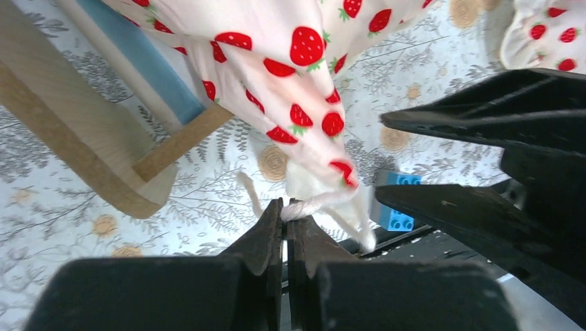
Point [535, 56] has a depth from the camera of 14 inches.
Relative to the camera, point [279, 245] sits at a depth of 3 inches.
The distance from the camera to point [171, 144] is 7 inches.
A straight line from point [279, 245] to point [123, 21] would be 6 inches long.
